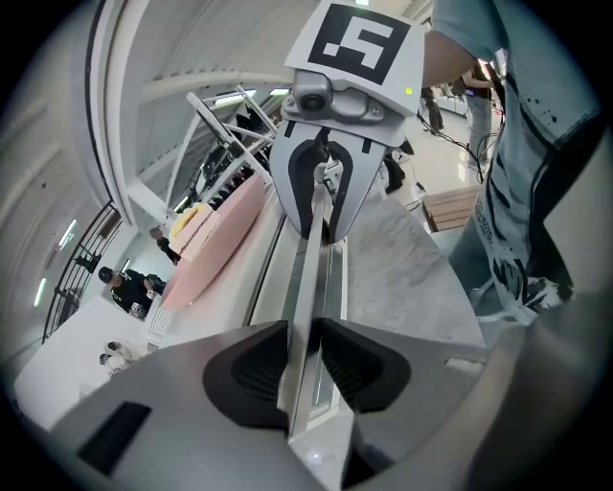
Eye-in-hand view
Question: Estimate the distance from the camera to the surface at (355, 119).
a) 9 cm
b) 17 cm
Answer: a

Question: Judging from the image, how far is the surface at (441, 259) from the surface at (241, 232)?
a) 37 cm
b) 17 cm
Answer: a

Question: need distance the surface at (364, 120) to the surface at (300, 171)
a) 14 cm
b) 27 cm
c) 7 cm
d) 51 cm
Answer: c

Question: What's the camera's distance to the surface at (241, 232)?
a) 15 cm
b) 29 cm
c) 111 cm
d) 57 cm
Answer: a

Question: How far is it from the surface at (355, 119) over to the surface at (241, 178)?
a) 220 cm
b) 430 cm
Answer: a

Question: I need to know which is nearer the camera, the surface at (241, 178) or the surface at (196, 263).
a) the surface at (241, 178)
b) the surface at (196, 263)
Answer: b

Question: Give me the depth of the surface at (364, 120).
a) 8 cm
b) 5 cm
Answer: a

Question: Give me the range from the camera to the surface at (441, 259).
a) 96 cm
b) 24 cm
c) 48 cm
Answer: b

